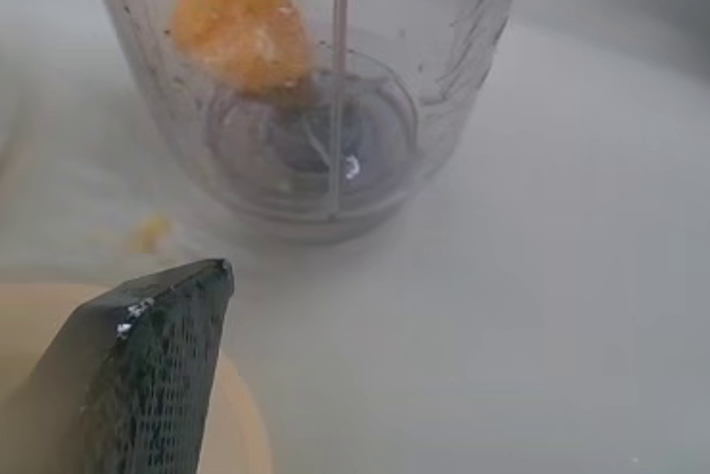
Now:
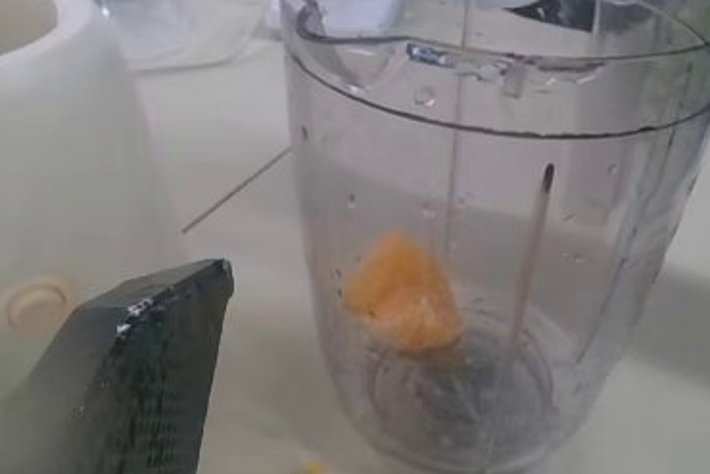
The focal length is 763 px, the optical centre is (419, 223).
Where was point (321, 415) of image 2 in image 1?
[165, 169]
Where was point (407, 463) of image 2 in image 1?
[263, 217]
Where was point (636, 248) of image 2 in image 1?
out of view
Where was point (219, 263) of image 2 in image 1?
on the gripper
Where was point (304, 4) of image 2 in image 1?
out of view
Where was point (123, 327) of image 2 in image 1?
on the gripper
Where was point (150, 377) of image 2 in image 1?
on the gripper
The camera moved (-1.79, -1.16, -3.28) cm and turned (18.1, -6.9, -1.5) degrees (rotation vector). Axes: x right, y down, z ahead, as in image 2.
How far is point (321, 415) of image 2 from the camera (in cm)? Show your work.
In image 1: (165, 169)
Lens distortion: small
Corrected for the turn = (165, 169) rotated by (-18.1, 6.9, 1.5) degrees = (257, 406)
Disparity in x = 257 − 321 = -64 px
Pixels from centre = 257 − 419 = -162 px
Depth = (focal length × move right − pixels from centre × move ahead) / disparity = (763 × (-1.79) − (-162) × (-3.28)) / (-64) = (-1365.77 − 531.36) / (-64) = -1897.13 / (-64) = 29.6 cm
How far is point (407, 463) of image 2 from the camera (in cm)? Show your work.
In image 1: (263, 217)
Lens distortion: small
Corrected for the turn = (263, 217) rotated by (-18.1, 6.9, 1.5) degrees = (349, 461)
Disparity in x = 349 − 407 = -58 px
Pixels from centre = 349 − 419 = -70 px
Depth = (focal length × move right − pixels from centre × move ahead) / disparity = (763 × (-1.79) − (-70) × (-3.28)) / (-58) = (-1365.77 − 229.6) / (-58) = -1595.37 / (-58) = 27.5 cm
